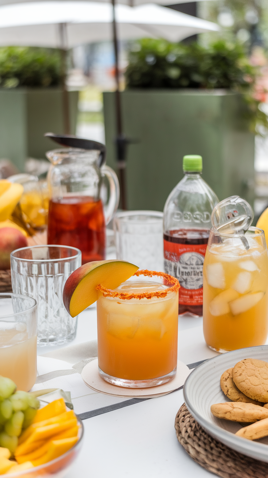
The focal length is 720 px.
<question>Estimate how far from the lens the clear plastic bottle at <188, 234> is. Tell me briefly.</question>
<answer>The depth is 0.901 metres.</answer>
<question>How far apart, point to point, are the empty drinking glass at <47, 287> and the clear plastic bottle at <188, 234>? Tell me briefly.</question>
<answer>Roughly 0.196 metres in a straight line.</answer>
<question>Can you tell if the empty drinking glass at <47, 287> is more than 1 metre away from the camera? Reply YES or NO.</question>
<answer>NO.</answer>
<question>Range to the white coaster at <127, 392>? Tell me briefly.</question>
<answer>It's roughly 0.698 metres from the lens.</answer>
